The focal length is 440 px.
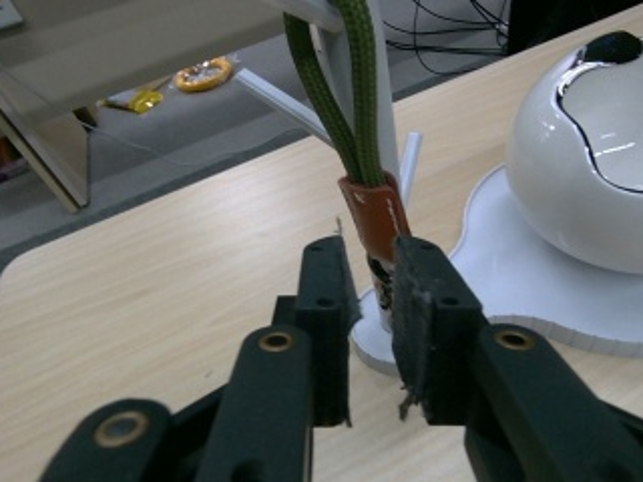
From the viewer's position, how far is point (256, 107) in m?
1.955

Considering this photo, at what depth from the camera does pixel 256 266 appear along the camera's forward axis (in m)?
0.327

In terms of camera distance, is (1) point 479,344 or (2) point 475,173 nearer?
(1) point 479,344

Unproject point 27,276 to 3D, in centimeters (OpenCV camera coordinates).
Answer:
(-24.8, 3.0, 37.2)

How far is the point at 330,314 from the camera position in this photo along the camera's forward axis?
0.073m

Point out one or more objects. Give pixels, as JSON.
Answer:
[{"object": "green braided cord", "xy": [356, 99]}]

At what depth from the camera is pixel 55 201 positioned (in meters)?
1.759

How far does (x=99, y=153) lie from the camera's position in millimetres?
1932

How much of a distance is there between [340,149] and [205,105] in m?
2.078

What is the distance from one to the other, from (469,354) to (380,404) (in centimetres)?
18.3

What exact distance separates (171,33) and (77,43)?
278 mm

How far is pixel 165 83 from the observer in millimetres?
2300

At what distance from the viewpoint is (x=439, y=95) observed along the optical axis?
0.435 m

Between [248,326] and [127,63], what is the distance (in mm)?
1419

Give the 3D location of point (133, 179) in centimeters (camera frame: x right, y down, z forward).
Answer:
(-74.1, -24.2, 173.9)

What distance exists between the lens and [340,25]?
121mm

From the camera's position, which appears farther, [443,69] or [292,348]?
[443,69]

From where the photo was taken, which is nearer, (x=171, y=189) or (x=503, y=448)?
(x=503, y=448)
